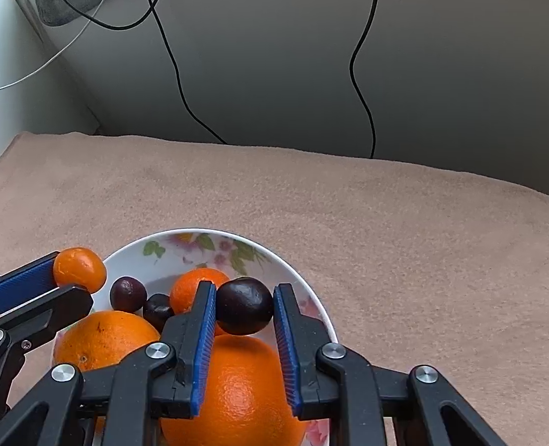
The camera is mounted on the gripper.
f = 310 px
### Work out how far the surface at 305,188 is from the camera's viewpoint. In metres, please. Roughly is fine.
0.22 metres

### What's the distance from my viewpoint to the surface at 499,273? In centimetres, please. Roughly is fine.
17 centimetres

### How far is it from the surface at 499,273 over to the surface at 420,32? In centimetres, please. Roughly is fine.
22 centimetres

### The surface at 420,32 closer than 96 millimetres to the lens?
no

